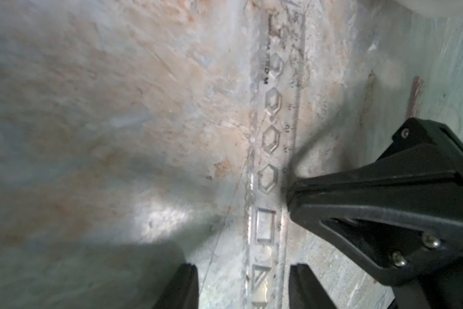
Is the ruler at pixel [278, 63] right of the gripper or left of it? right
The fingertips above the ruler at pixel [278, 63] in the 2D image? no
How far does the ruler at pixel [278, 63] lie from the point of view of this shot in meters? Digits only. 0.112
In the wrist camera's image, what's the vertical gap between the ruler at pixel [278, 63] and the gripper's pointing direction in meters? up by 0.065
